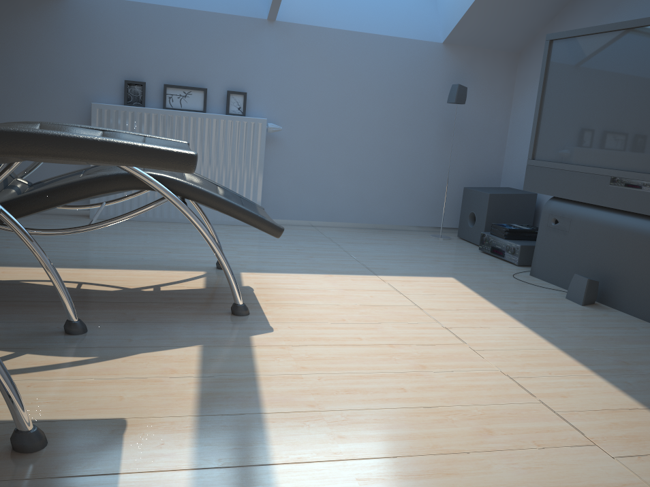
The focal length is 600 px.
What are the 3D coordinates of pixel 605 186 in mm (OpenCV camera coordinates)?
(1484, -301, 3199)

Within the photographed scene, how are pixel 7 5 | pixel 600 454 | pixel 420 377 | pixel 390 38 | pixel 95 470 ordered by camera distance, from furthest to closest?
pixel 390 38 > pixel 7 5 > pixel 420 377 > pixel 600 454 > pixel 95 470

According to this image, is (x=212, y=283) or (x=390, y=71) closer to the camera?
(x=212, y=283)

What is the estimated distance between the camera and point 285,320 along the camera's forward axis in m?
2.43

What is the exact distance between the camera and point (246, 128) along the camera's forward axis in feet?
14.3

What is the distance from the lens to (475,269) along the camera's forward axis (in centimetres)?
373

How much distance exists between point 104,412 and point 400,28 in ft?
12.9

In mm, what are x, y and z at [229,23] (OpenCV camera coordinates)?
(-678, -1573, 4309)

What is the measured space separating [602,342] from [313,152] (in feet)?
8.91

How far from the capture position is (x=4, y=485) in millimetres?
1237

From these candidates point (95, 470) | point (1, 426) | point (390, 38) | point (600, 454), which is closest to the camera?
point (95, 470)

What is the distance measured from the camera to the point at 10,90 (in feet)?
13.3

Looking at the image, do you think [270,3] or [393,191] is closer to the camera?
[270,3]

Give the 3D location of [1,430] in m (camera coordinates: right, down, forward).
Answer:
(-0.77, 0.45, 1.44)

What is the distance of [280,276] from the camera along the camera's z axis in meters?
3.12

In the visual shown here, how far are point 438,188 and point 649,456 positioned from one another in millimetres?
3533

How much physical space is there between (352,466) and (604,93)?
2.67 metres

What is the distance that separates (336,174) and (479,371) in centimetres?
287

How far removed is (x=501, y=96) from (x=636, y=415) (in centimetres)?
359

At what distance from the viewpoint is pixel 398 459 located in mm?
1469

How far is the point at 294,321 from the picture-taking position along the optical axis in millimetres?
2430

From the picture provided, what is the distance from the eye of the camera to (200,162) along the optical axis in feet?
14.2
